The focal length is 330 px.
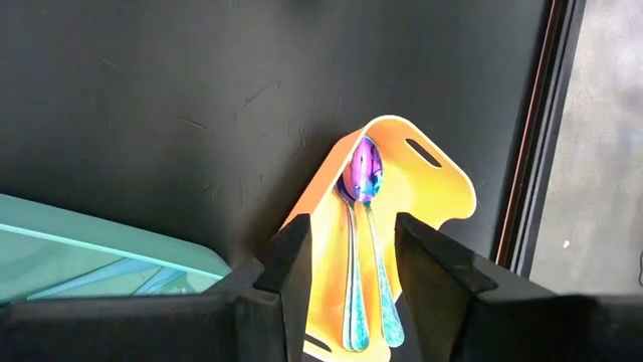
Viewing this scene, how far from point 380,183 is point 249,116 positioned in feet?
0.488

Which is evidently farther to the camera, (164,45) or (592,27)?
(592,27)

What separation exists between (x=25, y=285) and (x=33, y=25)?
20.3 centimetres

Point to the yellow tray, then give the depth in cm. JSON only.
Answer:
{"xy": [422, 186], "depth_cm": 36.2}

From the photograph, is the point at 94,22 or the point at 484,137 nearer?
the point at 94,22

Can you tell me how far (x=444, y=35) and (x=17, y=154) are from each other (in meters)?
0.437

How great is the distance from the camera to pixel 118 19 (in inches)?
10.63

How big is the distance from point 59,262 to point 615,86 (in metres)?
2.638

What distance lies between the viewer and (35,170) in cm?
26.0

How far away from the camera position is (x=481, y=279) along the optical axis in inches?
2.58

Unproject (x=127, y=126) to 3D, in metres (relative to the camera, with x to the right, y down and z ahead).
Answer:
(-0.166, -0.048, 0.279)

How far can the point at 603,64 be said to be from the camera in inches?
73.69

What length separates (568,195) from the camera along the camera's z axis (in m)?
1.831

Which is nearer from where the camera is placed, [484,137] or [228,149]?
[228,149]

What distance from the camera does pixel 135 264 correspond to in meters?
0.283

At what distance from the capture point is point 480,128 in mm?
421

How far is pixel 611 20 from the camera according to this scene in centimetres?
187.4

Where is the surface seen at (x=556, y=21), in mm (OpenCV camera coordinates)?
(323, -220, 444)
